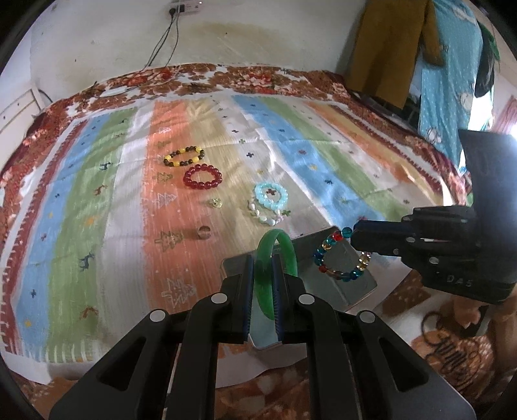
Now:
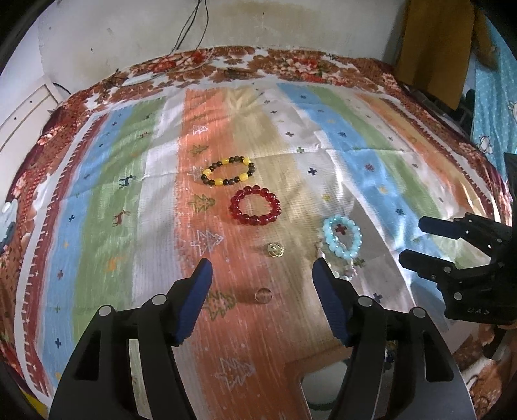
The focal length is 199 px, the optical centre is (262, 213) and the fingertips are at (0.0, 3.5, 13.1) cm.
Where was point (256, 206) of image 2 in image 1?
[203, 178]
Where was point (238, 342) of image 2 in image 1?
[183, 267]
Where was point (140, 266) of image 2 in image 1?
[112, 219]
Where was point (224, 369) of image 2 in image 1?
[170, 288]
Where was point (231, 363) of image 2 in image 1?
[176, 283]
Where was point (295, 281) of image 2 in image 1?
[229, 223]
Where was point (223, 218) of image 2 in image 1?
[178, 186]
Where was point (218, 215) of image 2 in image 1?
[174, 184]
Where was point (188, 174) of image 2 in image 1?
[154, 160]
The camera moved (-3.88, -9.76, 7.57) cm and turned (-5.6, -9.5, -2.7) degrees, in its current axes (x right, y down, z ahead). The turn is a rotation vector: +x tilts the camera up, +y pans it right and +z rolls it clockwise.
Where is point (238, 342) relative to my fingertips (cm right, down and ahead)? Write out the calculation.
In image 1: (183, 267)
Lens distortion: too large to triangulate
Depth by eye ~ 18.2 cm
Right of the camera ~ -2.6 cm
Down from the camera ~ 14.0 cm
Offset = (right, down, depth) - fingertips = (-2.6, 14.0, 18.2) - (0.0, 3.5, 13.1) = (-2.6, 10.5, 5.1) cm
Between the fingers? no
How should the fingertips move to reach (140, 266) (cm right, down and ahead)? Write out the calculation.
In image 1: (112, 219)
Lens distortion: too large to triangulate
Depth by eye ~ 21.9 cm
Right of the camera ~ -15.9 cm
Down from the camera ~ 7.0 cm
Offset = (right, down, depth) - fingertips = (-15.9, 7.0, 21.9) - (0.0, 3.5, 13.1) = (-15.9, 3.5, 8.8) cm
Between the fingers? no
